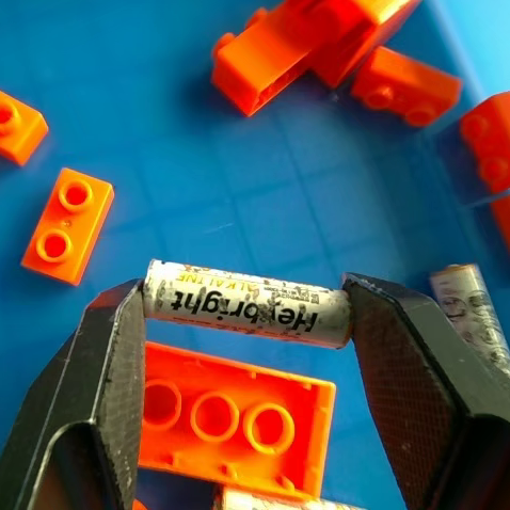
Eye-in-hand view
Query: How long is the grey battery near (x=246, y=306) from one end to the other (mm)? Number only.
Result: 49
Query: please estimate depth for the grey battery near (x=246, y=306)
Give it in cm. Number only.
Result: 9.9
